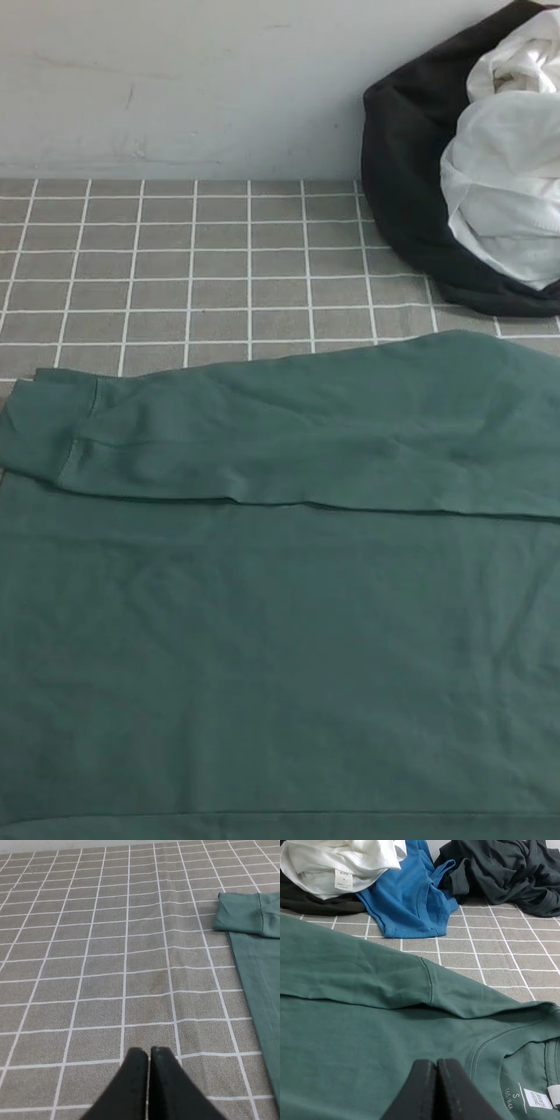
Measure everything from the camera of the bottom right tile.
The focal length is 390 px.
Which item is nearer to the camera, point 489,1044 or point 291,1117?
point 291,1117

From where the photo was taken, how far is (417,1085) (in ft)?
0.314

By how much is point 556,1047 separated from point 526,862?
360 millimetres

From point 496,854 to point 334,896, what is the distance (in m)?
0.254

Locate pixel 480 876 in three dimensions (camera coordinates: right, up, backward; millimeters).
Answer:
(92, 158, -597)

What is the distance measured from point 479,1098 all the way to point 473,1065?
0.817ft

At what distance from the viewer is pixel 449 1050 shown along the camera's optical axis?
347mm

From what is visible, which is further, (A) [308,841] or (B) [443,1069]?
(A) [308,841]

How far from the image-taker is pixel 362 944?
1.542 feet

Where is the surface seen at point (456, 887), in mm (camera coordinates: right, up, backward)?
(55, 139, -586)

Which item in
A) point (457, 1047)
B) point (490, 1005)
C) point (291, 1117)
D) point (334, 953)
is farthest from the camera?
point (334, 953)

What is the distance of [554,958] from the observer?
505mm

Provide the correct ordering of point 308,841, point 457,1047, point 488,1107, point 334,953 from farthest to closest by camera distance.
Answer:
1. point 308,841
2. point 334,953
3. point 457,1047
4. point 488,1107

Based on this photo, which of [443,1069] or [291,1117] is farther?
[291,1117]

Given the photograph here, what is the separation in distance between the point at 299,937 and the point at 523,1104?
330 millimetres

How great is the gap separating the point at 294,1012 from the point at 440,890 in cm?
32.4

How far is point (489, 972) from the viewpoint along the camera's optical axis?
1.534ft

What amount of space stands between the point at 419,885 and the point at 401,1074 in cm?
33.5

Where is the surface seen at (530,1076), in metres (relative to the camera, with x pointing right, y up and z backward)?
(0.094, -0.082, -0.328)

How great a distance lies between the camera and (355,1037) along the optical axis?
0.357 m

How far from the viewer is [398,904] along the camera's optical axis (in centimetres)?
56.9

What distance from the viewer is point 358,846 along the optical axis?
56.0 centimetres

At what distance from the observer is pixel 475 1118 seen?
8.1 cm
